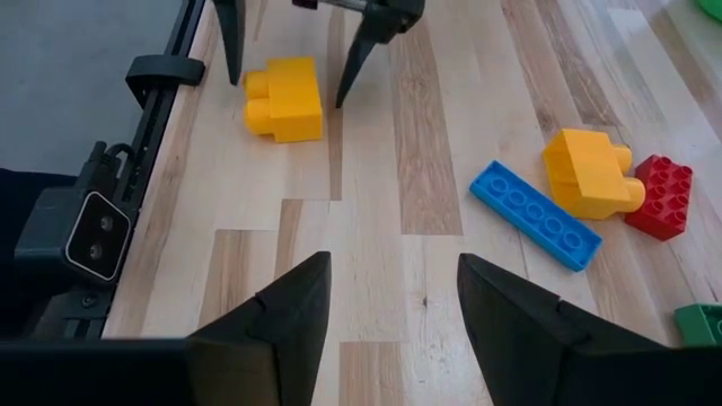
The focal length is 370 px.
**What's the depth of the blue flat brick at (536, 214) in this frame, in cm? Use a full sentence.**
The depth of the blue flat brick at (536, 214) is 27.3 centimetres.

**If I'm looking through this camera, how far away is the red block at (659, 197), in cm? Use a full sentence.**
Measured from the camera, the red block at (659, 197) is 27.8 centimetres away.

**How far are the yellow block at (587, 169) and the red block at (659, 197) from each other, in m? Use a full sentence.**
Measured point to point, the yellow block at (587, 169) and the red block at (659, 197) are 0.064 metres apart.

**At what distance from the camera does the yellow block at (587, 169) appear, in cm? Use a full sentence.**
Seen from the camera, the yellow block at (587, 169) lies at a depth of 27.2 centimetres.

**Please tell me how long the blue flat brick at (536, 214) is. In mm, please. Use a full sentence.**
Along its longest axis, the blue flat brick at (536, 214) measures 99 millimetres.

